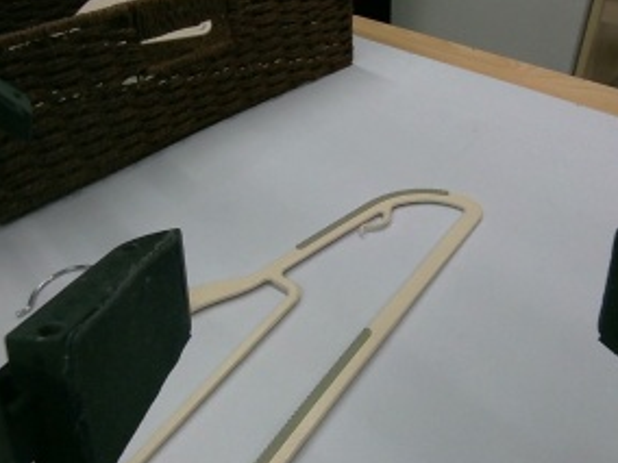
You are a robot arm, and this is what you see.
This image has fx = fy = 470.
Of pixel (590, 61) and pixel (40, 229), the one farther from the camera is pixel (590, 61).
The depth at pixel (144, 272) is 82 mm.
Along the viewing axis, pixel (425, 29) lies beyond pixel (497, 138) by 1238 mm.
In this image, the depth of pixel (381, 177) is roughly 367 mm.
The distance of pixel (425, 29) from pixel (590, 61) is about 562 mm.
